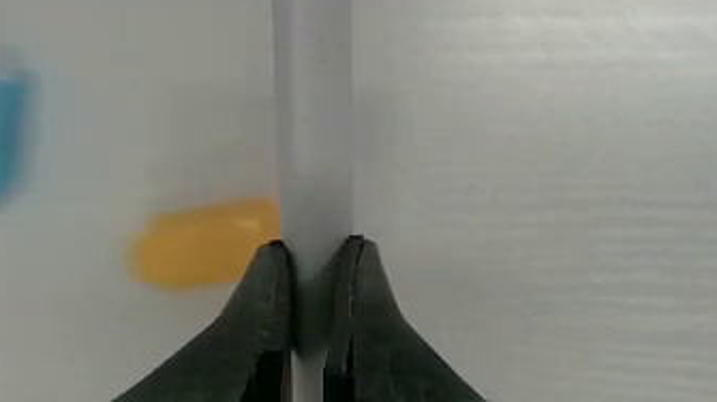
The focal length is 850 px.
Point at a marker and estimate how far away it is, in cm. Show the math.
Location: (313, 26)
Opposite edges: (282, 232), (349, 231)
Apparent span = sqrt((349 - 282)**2 + (232 - 231)**2) = 67 px
True span ~ 1.1 cm
Depth = focal length * true span / apparent span = 850 * 1.1 / 67 = 14.0 cm
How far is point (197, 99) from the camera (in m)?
0.268
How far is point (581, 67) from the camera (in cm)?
25.1
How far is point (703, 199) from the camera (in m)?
0.245
